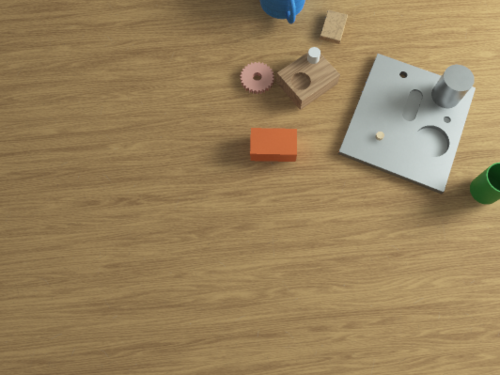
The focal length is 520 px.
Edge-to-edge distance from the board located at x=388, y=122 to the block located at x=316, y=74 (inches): 1.7 in
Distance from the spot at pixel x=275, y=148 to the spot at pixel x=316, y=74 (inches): 5.7 in
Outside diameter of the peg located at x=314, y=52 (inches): 0.8 in
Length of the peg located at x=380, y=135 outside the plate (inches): 0.3 in
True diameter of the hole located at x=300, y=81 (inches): 1.3 in
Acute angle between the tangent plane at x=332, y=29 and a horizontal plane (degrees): 0 degrees
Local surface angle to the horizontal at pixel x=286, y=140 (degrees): 0 degrees
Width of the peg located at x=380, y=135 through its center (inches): 0.5 in
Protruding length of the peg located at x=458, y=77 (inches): 2.3 in
